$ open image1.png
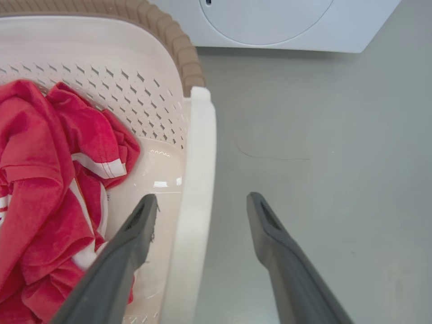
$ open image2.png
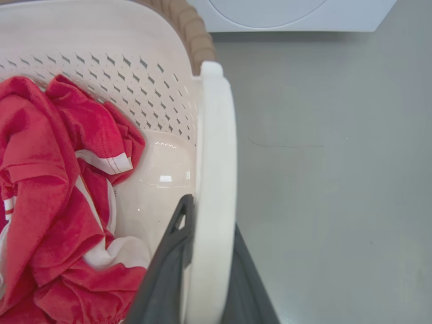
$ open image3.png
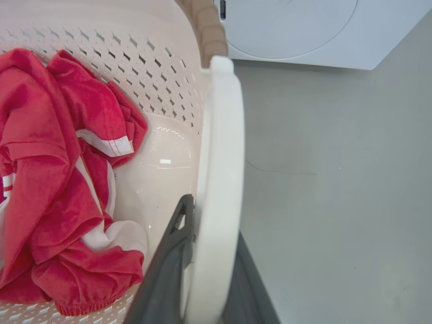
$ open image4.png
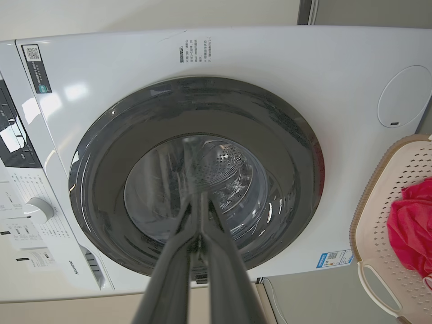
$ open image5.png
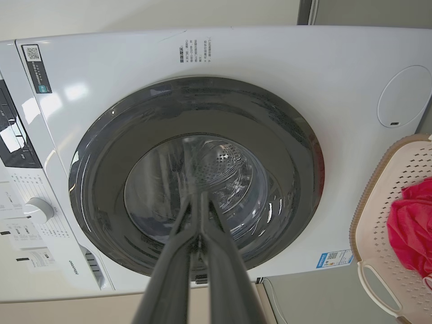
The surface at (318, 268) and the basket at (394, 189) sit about 345 mm from each other.
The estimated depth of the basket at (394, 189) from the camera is 432 mm.
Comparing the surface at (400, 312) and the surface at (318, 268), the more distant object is the surface at (318, 268).
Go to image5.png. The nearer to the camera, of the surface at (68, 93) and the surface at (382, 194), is the surface at (68, 93).
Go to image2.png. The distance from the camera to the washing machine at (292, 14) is 191 mm.
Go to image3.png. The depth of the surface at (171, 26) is 108 mm.
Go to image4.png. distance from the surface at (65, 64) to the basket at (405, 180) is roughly 617 mm
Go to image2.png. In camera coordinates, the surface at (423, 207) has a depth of 195 mm.
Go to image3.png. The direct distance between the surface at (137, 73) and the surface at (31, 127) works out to 84 mm.
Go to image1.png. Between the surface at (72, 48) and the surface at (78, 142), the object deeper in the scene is the surface at (78, 142).
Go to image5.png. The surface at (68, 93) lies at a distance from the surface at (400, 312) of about 673 mm.
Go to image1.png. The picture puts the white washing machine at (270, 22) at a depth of 190 mm.
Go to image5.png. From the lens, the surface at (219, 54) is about 337 mm away.
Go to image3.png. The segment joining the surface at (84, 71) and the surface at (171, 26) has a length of 94 mm.
